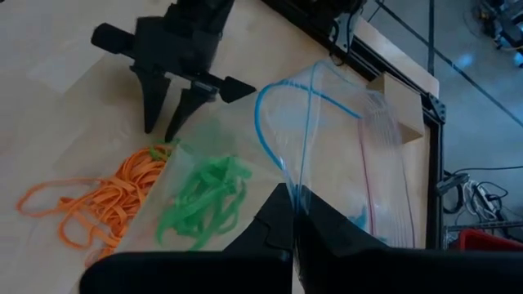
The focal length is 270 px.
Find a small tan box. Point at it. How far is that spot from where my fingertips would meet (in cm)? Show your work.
Where the fingertips would meet: at (290, 192), depth ≈ 10.9 cm
Small tan box: at (402, 97), depth ≈ 52.7 cm
Ahead = object depth − fingertip depth = 52.7 − 10.9 = 41.8 cm
Right of the fingertips ≈ 26.5 cm
Down from the fingertips ≈ -11.8 cm
Straight-line distance = √(ahead² + right² + down²) = √(41.8² + 26.5² + (-11.8)²) = 50.9 cm
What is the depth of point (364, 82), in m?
0.571
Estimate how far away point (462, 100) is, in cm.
256.4
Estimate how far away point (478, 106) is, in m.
2.675
